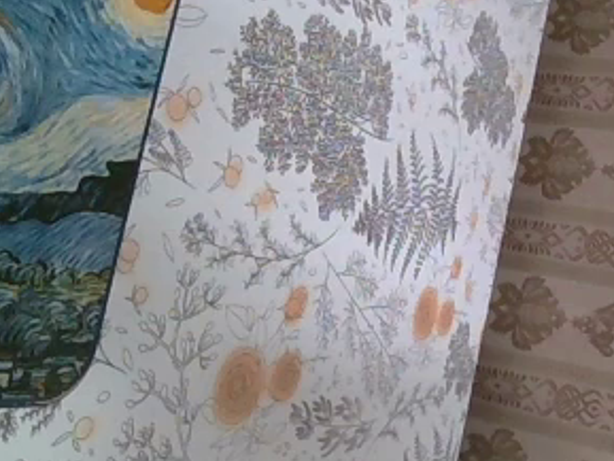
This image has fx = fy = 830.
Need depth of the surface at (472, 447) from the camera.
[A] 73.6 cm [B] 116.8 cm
A
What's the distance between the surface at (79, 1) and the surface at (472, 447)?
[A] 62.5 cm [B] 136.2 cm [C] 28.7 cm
A
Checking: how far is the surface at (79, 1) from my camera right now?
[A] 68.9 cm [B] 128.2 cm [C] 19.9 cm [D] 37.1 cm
C
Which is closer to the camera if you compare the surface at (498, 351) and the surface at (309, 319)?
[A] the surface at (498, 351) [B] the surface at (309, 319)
B
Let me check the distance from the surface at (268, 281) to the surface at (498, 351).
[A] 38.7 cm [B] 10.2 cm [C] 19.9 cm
A
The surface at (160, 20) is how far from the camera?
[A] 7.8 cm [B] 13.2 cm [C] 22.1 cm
C
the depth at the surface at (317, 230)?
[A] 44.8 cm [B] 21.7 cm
A
